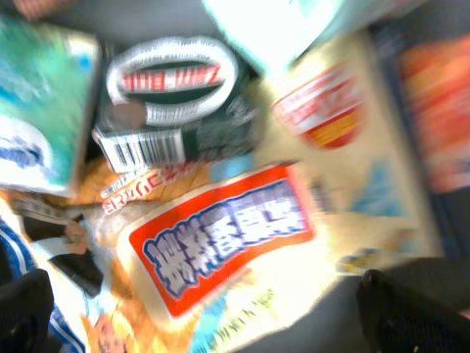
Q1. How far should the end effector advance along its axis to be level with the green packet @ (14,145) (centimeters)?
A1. 6.6 cm

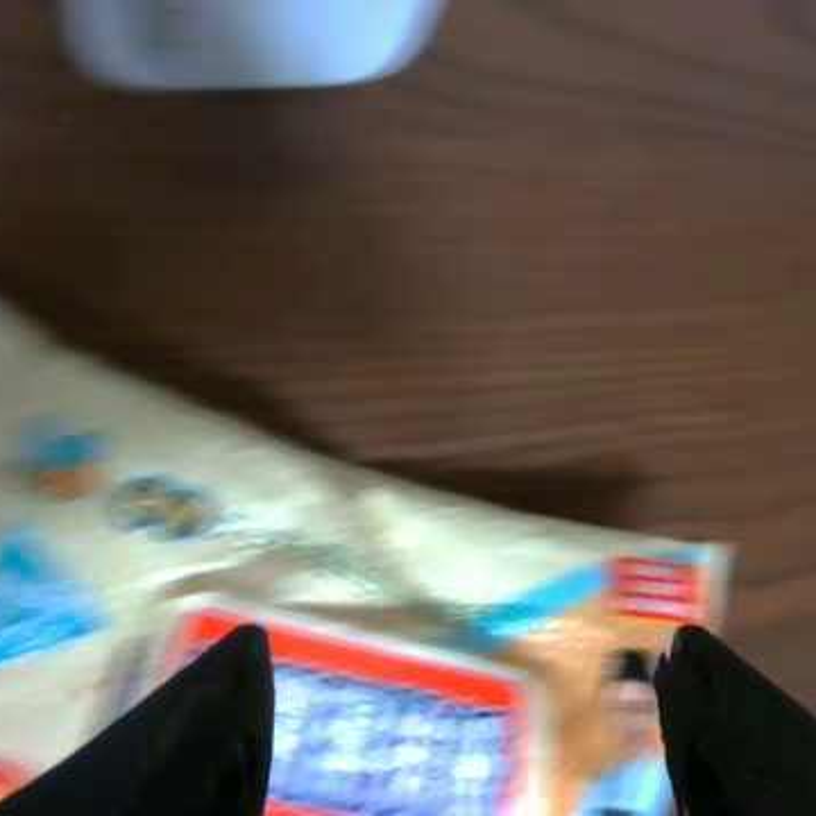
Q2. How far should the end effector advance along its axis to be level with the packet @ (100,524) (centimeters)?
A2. 6.1 cm

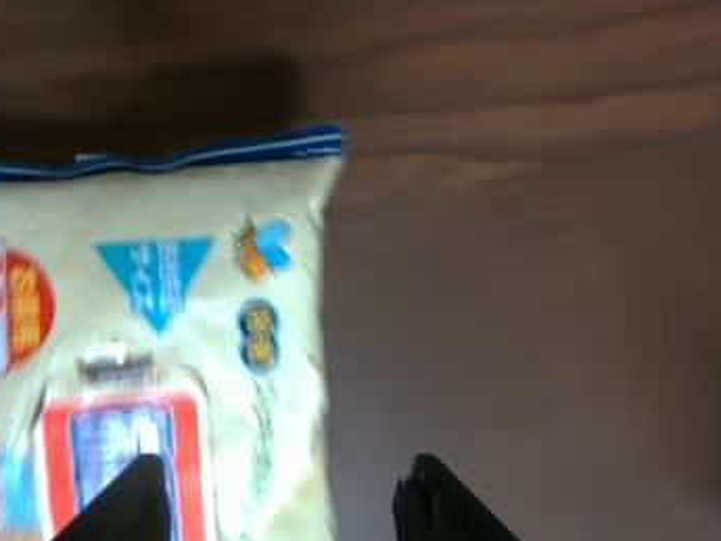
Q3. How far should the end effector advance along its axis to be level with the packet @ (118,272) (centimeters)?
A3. 8.7 cm

